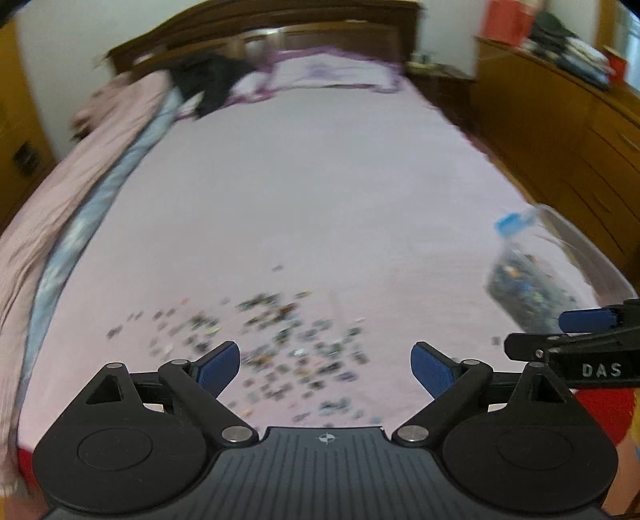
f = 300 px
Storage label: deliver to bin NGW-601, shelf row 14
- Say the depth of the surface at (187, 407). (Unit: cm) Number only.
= 6.8
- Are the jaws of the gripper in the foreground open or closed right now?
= The gripper is open, with a wide gap between its blue-tipped jaws.
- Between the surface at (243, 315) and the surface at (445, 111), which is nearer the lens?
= surface at (243, 315)
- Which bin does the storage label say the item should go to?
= Bin NGW-601
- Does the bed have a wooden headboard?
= Yes, it does.
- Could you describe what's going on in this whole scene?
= A bedroom is seen from above the foot of a bed covered in a pale pink sheet, with many small, mostly dark and greenish pieces scattered on it. A clear container with more small pieces is at the right, beside another black gripper-like part marked BAD. Blankets lie along the left side, a pillow rests by the wooden headboard, and a wooden dresser stands on the right.
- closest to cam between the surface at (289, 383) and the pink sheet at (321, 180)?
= surface at (289, 383)
